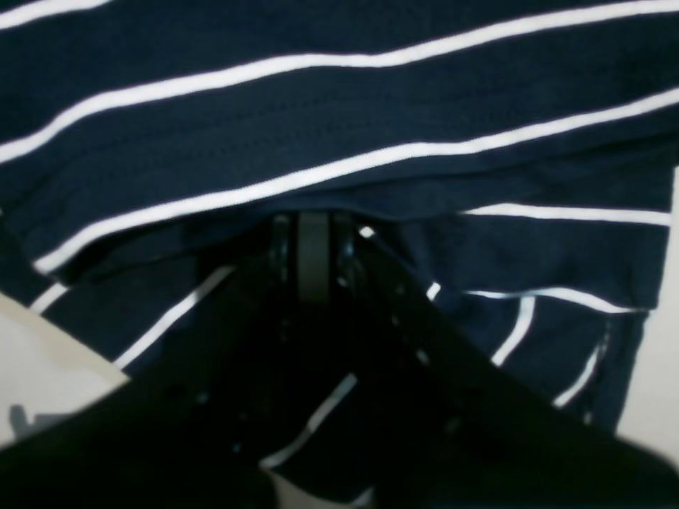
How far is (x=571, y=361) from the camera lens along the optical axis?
12.8 centimetres

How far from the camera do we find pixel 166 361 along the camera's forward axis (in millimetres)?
63

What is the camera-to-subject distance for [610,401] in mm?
135

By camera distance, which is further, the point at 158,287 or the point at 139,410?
the point at 158,287

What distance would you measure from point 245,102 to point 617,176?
11.3cm

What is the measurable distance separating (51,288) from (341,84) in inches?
3.81

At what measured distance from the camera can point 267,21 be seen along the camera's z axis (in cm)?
9.9

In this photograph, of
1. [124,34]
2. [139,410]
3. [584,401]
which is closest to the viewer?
[139,410]

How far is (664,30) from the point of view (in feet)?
0.363

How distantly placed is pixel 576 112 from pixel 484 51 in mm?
33

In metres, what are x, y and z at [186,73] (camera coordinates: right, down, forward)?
(-0.038, -0.046, 0.098)

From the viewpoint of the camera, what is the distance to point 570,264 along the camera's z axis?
12.0 cm

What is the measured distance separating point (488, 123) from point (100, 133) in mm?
103

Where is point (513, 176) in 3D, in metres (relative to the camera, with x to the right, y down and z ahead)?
(0.051, -0.023, 0.113)

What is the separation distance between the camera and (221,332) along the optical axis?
69 mm

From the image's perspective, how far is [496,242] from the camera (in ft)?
0.376

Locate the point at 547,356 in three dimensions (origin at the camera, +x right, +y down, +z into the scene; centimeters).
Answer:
(6.9, 3.4, 12.6)

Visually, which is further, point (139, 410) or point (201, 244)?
point (201, 244)

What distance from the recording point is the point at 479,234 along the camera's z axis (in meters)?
0.114

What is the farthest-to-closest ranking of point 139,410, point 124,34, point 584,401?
1. point 584,401
2. point 124,34
3. point 139,410

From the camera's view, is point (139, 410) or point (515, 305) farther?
point (515, 305)

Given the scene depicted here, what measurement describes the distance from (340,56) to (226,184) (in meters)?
0.046

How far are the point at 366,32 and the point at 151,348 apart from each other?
0.105 m
